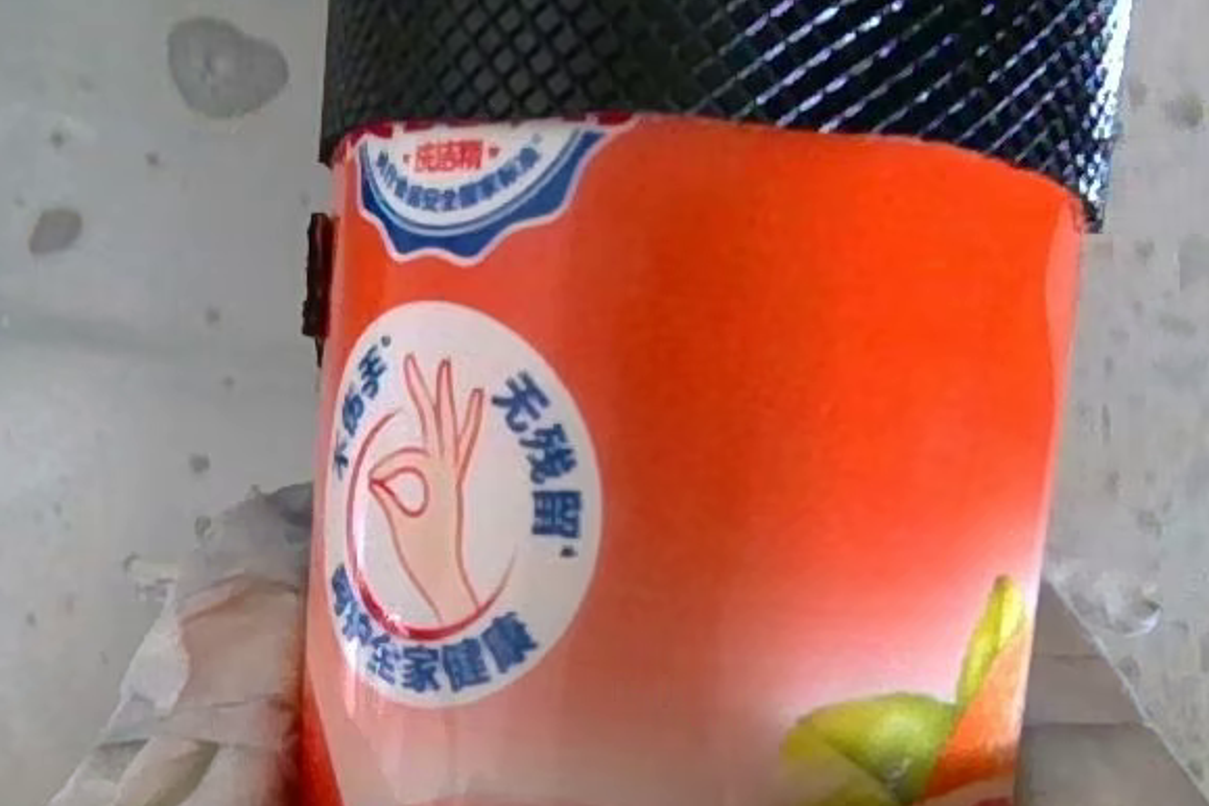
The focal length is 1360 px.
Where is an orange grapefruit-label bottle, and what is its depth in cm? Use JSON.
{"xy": [704, 330], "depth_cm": 8.4}
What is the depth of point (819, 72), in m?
0.08
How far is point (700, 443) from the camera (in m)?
0.09
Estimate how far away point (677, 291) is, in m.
0.08
